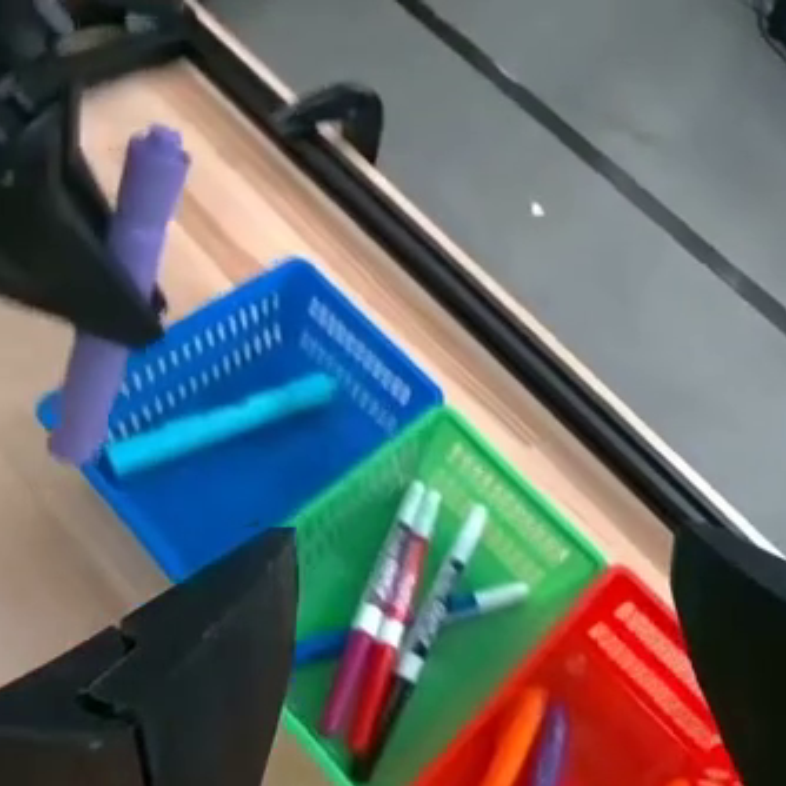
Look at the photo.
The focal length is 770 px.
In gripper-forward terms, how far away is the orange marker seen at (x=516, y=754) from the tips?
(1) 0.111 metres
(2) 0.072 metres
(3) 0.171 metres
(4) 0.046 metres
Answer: (3) 0.171 metres
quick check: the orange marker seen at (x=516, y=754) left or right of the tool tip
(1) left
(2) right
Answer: (2) right
